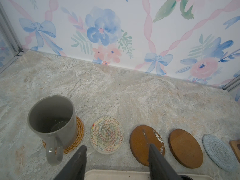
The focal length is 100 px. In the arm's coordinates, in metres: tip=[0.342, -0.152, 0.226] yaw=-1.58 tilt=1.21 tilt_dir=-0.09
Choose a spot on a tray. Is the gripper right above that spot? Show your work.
Tray: pixel (114, 173)
Where the gripper would land: (97, 175)
Error right in the image ≈ 0.042 m
Error up in the image ≈ 0.003 m
Image right, in the arm's axes = (cos(yaw), sin(yaw)) = (cos(-1.58), sin(-1.58)) = (-0.009, -1.000)
Image up, in the arm's axes = (-sin(yaw), cos(yaw)) = (1.000, -0.009)
Move = error right · image right + error up · image up = 0.042 · (-0.009, -1.000) + 0.003 · (1.000, -0.009) = (0.003, -0.042) m
Target = tip + move = (0.342, -0.152) + (0.003, -0.042) = (0.345, -0.194) m
Length of the move = √(0.003² + (-0.042)²) = 0.042 m
Lined up (within 0.02 m)? 0.042 ≥ 0.02, so no
